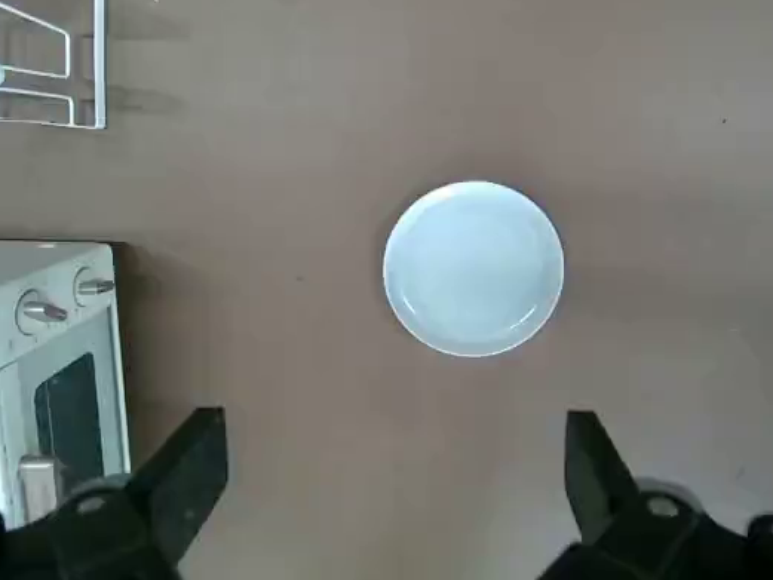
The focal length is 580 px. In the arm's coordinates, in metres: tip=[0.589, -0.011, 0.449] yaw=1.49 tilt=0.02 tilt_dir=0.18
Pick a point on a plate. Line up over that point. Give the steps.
Plate: at (472, 252)
Spot straight below the gripper: (426, 219)
Offset right in the image ≈ 0.048 m
Offset up in the image ≈ -0.036 m
Image right, in the arm's axes = (cos(yaw), sin(yaw)) = (cos(1.49), sin(1.49)) = (0.081, 0.997)
Image up, in the arm's axes = (-sin(yaw), cos(yaw)) = (-0.997, 0.081)
Move = offset right * image right + offset up * image up = 0.048 * (0.081, 0.997) + (-0.036) * (-0.997, 0.081) = (0.040, 0.045) m
Goal = tip + move = (0.589, -0.011) + (0.040, 0.045) = (0.629, 0.034) m
Length of the move = sqrt(0.040^2 + 0.045^2) = 0.060 m
Lined up to begin with (within 0.02 m)? 0.060 >= 0.02, so no
